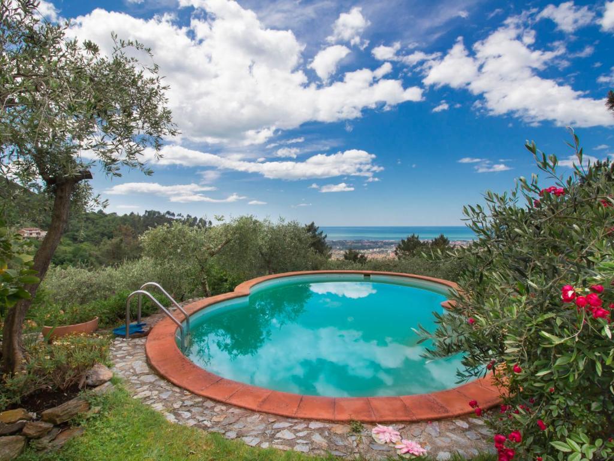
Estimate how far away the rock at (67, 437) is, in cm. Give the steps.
Opposite edges: (47, 449), (82, 427)
Actual size: about 42.7 cm
Size in the image = sqrt((82 - 47)^2 + (449 - 427)^2) = 41 px
Focal length: about 280 px
Distance = focal length * actual size / size in the image = 280 * 42.7 / 41 = 291.6 cm
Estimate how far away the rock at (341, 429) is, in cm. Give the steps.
Opposite edges: (330, 428), (350, 430)
Actual size: about 23.2 cm
Size in the image = sqrt((350 - 330)^2 + (430 - 428)^2) = 20 px
Distance = focal length * actual size / size in the image = 280 * 23.2 / 20 = 324.8 cm
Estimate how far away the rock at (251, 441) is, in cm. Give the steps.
Opposite edges: (241, 439), (259, 442)
Actual size: about 20.3 cm
Size in the image = sqrt((259 - 241)^2 + (442 - 439)^2) = 18 px
Distance = focal length * actual size / size in the image = 280 * 20.3 / 18 = 315.8 cm
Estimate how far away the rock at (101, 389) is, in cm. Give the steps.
Opposite edges: (94, 394), (113, 385)
Actual size: about 27.2 cm
Size in the image = sqrt((113 - 94)^2 + (394 - 385)^2) = 21 px
Distance = focal length * actual size / size in the image = 280 * 27.2 / 21 = 362.7 cm
